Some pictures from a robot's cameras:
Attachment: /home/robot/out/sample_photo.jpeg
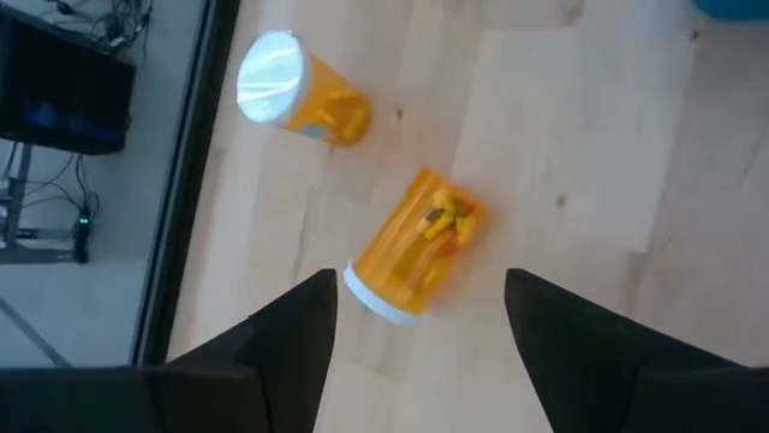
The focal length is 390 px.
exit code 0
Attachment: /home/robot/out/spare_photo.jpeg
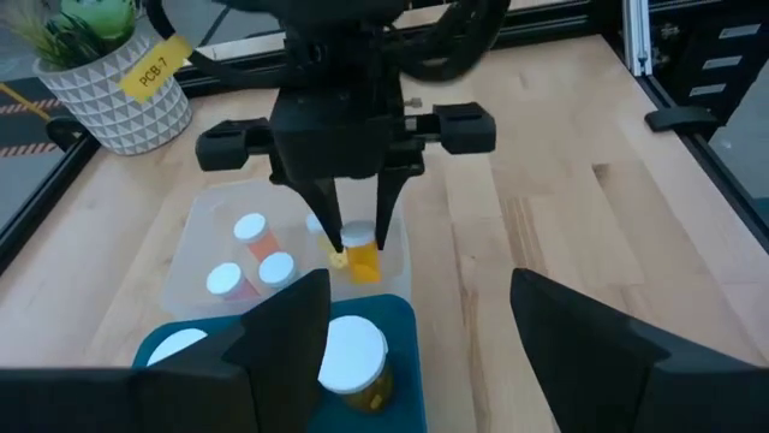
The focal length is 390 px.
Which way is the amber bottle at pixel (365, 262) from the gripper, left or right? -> left
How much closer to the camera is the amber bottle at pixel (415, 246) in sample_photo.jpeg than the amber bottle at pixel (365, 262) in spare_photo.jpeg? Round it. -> 11 cm
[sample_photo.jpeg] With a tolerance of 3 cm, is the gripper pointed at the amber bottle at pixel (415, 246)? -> yes
